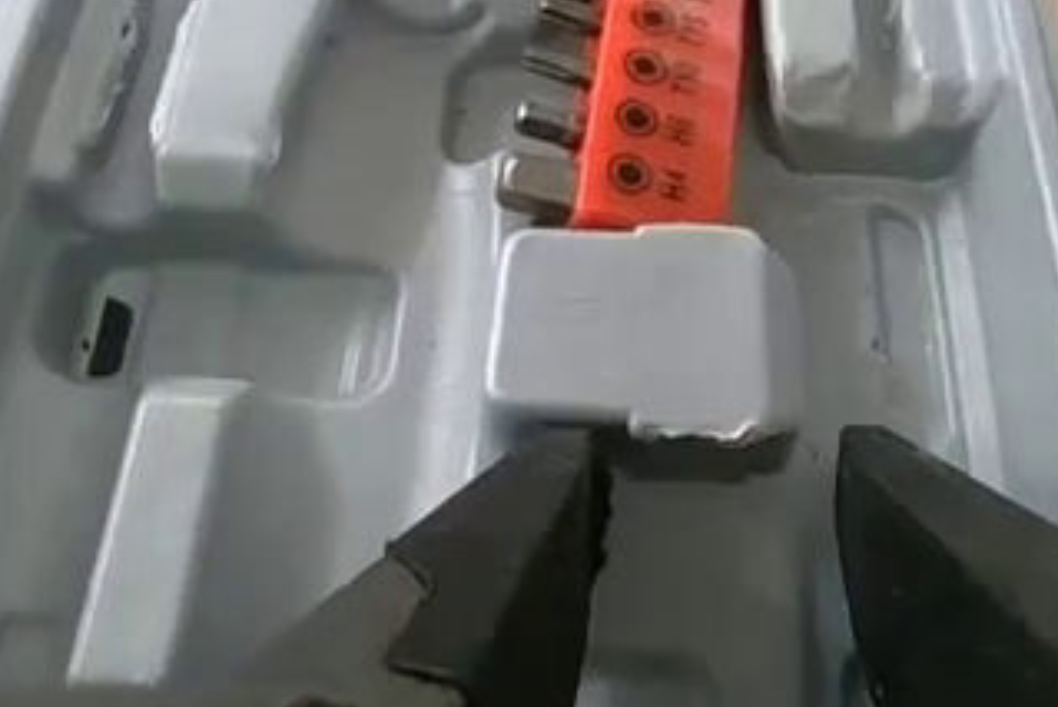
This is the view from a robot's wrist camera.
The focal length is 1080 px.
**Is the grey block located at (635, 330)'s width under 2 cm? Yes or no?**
no

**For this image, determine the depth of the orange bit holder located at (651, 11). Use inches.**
Close to 5.2 in.

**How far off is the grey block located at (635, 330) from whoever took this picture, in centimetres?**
Depth: 11.4 cm.

